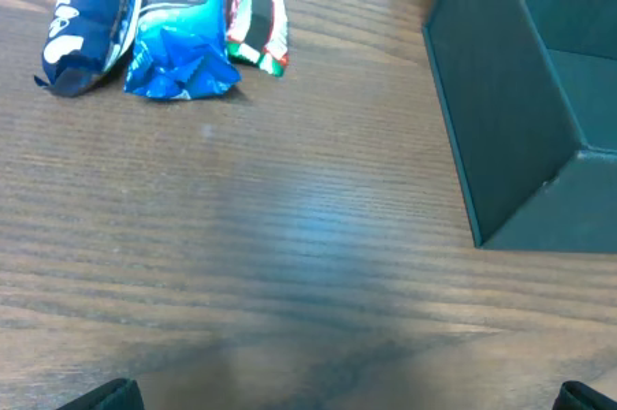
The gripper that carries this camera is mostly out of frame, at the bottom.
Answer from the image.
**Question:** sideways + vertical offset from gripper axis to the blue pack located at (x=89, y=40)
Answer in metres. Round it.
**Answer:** 0.12 metres to the left, 0.07 metres up

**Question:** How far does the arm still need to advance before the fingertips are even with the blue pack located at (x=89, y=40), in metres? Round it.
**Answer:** about 0.15 metres

